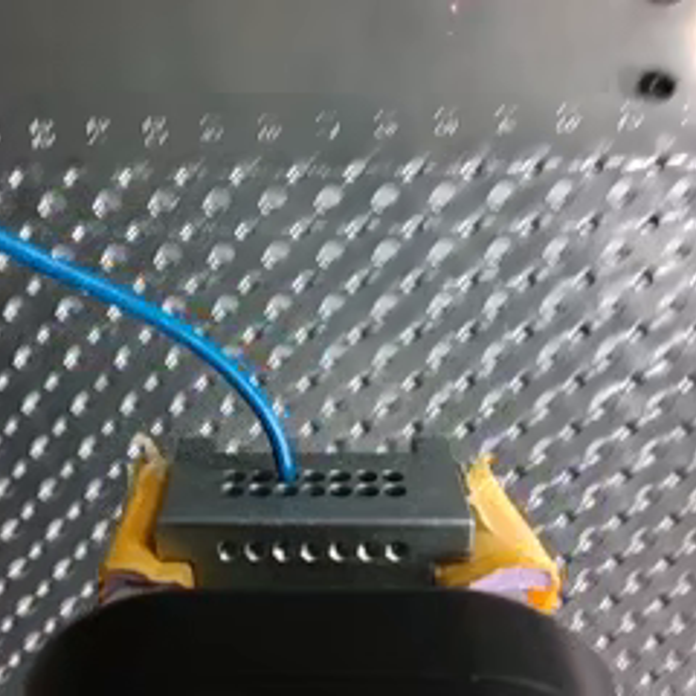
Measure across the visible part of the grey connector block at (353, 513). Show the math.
True span ~ 4.3 cm
Edges: (158, 513), (468, 513)
Span in pixels = 468 - 158 = 310 px
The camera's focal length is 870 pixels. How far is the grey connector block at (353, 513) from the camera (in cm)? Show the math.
Depth = focal length * true span / span in pixels = 870 * 4.3 / 310 = 12.1 cm
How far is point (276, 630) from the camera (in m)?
0.09
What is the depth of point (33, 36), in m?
0.29
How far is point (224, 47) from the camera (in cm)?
28.9
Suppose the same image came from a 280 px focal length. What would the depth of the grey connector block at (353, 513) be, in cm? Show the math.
Depth = focal length * true span / span in pixels = 280 * 4.3 / 310 = 3.9 cm
